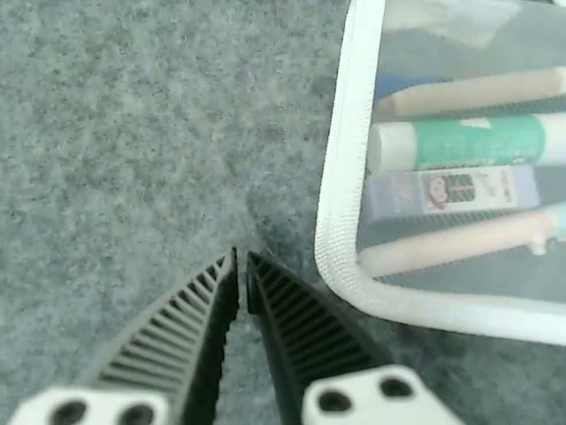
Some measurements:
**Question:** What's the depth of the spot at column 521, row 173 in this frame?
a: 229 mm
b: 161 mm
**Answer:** b: 161 mm

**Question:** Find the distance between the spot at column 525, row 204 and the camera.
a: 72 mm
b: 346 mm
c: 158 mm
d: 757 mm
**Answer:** c: 158 mm

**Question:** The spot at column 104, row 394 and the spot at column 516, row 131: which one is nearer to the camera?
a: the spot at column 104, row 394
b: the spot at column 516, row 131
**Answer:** a: the spot at column 104, row 394

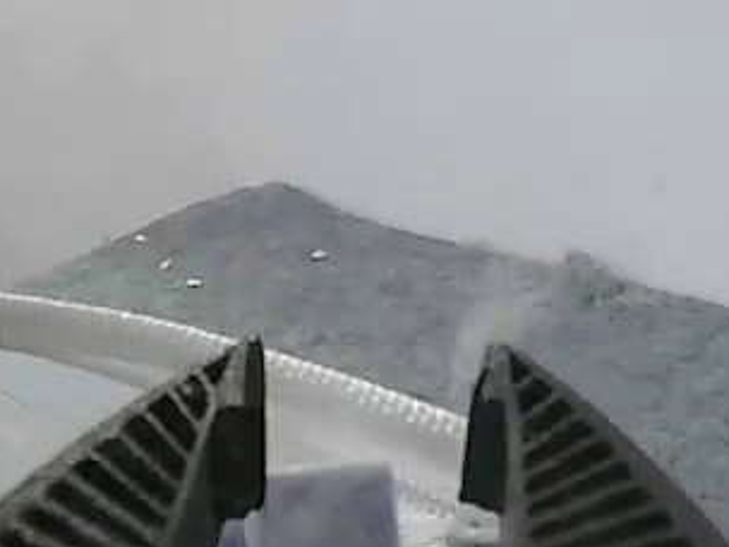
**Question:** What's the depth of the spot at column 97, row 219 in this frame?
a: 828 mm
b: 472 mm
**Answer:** a: 828 mm

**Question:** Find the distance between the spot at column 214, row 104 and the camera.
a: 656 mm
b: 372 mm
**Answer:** a: 656 mm

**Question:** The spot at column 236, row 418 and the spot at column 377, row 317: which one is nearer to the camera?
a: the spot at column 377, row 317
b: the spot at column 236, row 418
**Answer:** b: the spot at column 236, row 418

